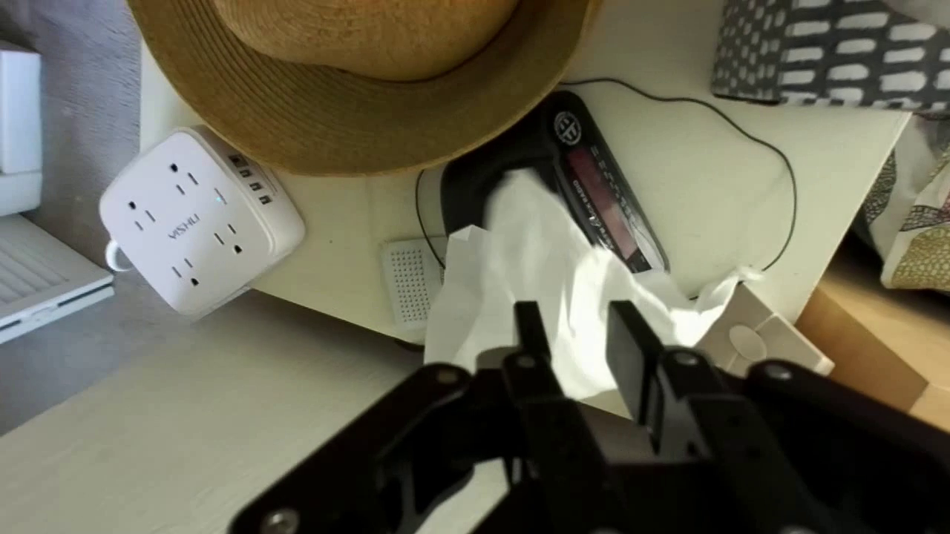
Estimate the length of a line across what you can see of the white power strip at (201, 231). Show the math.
Real size ~ 10.4 cm
Edges: (141, 154), (246, 289)
Size in pixels = sqrt((246 - 141)**2 + (289 - 154)**2) = 171 px
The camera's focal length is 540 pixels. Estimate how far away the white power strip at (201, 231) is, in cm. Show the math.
Depth = focal length * real size / size in pixels = 540 * 10.4 / 171 = 32.8 cm
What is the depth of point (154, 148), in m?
0.338
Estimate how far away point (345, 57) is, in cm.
24.3
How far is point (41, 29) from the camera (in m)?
1.079
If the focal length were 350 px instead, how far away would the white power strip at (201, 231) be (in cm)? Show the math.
Depth = focal length * real size / size in pixels = 350 * 10.4 / 171 = 21.3 cm
